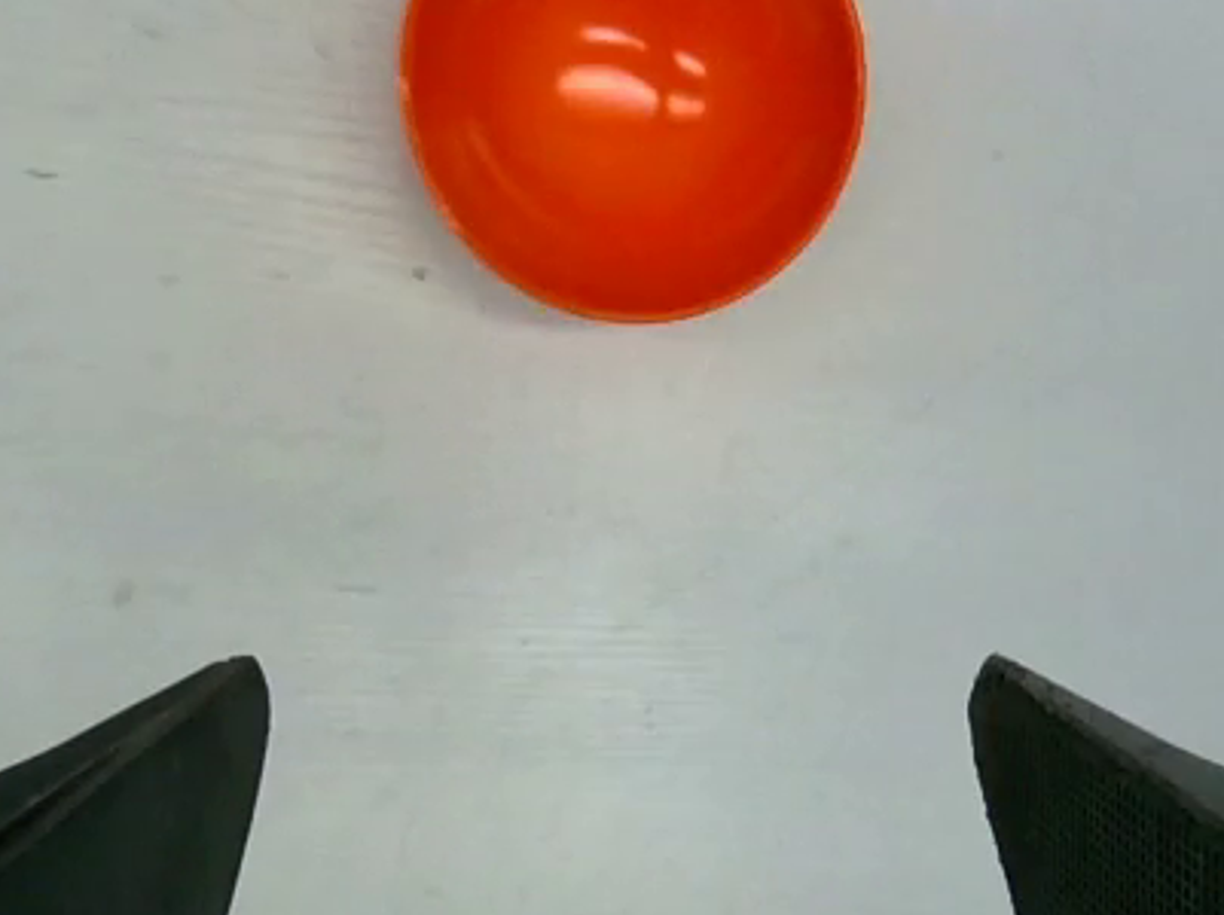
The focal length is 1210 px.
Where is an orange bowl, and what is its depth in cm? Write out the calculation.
Pixel: (633, 59)
Endpoints: (401, 73), (865, 73)
Size in pixels = 865 - 401 = 464 px
True size ≈ 10.7 cm
Distance from the camera = focal length · true size / size in pixels = 1210 · 10.7 / 464 = 27.9 cm
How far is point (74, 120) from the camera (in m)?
0.292
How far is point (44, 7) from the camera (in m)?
0.286
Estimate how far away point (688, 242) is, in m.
0.305
